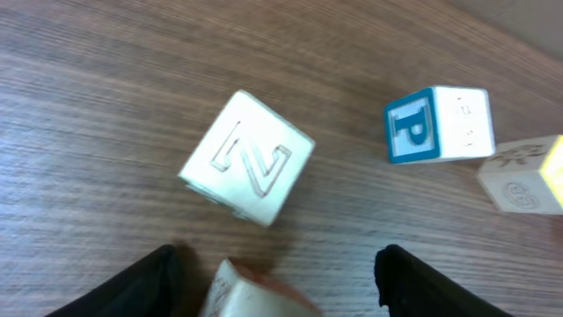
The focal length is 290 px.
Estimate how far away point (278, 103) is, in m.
0.122
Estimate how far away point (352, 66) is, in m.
0.139
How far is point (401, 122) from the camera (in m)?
0.130
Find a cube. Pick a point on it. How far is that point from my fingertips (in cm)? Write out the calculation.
Where the fingertips would meet: at (279, 260), depth ≈ 9.5 cm
Cube: at (438, 126), depth ≈ 11.3 cm
Forward = object depth - fingertip depth = 11.3 - 9.5 = 1.8 cm
Right of the fingertips ≈ 6.3 cm
Down from the fingertips ≈ -4.7 cm
Straight-line distance = √(forward² + right² + down²) = √(1.8² + 6.3² + (-4.7)²) = 8.1 cm
